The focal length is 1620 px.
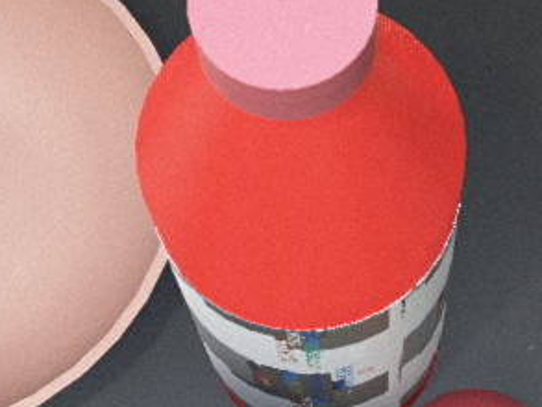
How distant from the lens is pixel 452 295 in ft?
1.482

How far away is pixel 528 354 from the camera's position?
445 millimetres

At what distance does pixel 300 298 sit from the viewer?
306mm

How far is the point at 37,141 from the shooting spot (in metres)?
0.470

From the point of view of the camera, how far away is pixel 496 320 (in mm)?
448

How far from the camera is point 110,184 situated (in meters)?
0.458

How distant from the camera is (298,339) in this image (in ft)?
1.090

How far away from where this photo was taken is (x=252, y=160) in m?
0.282
